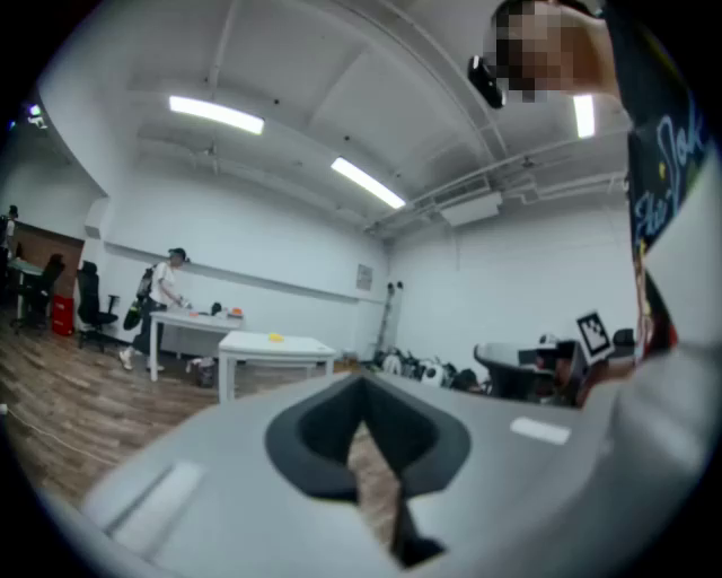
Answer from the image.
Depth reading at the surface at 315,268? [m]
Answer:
Roughly 3.12 m.
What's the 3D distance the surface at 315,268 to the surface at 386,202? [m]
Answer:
The distance is about 1.88 m.
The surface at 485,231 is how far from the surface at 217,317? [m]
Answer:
4.42 m
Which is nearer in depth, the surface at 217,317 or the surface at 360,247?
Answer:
Pretty sure it's the surface at 217,317.
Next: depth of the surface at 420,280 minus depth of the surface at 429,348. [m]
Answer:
By about 0.47 m.
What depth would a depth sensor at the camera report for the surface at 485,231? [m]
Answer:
2.50 m or so.
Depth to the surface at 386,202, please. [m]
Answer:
The depth is 3.12 m.
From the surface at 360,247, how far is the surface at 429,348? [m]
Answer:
Approximately 2.56 m.
